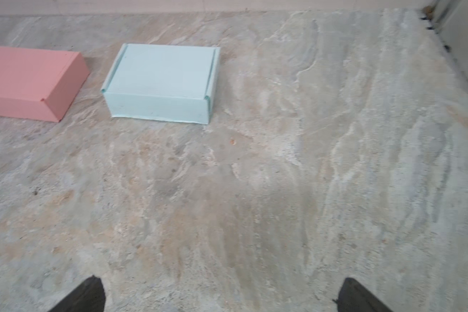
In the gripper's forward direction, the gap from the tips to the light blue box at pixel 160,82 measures 0.287 m.
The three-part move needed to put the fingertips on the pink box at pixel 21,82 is 0.285 m left, 0.015 m up and 0.309 m forward.
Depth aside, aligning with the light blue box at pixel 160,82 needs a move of 0.074 m left and 0.017 m up.
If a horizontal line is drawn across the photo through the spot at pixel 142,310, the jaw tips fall above it.
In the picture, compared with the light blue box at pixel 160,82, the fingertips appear lower.
